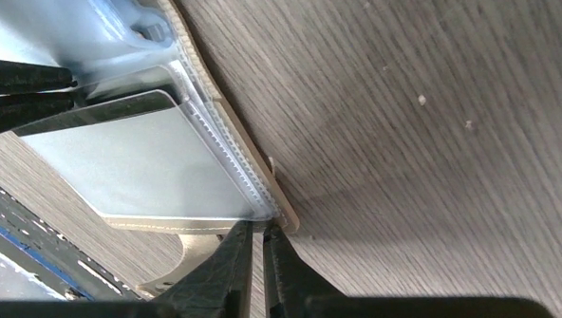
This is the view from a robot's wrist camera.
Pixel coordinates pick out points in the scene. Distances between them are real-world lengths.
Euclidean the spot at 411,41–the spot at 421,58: 4 mm
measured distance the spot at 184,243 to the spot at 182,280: 92 mm
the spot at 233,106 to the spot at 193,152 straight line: 22 mm
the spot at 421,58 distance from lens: 87 mm
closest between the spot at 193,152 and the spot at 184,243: the spot at 193,152
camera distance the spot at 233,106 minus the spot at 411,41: 30 mm
